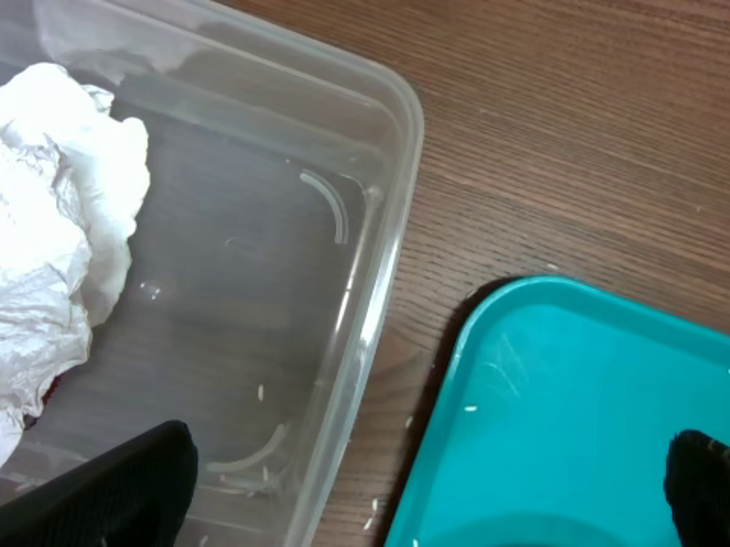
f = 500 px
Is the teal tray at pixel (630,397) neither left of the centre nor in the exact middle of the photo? yes
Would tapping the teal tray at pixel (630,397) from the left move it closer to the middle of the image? no
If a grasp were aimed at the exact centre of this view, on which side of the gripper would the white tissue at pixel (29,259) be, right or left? left
